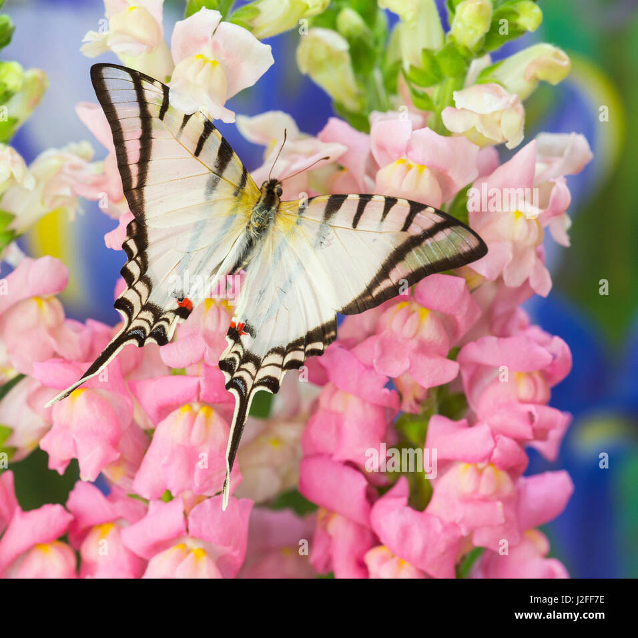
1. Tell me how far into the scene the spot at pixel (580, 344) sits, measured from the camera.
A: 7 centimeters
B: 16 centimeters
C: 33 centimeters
C
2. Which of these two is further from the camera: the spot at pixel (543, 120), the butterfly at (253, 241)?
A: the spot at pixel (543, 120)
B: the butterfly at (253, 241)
A
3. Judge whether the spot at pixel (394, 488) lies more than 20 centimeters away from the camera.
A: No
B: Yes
B
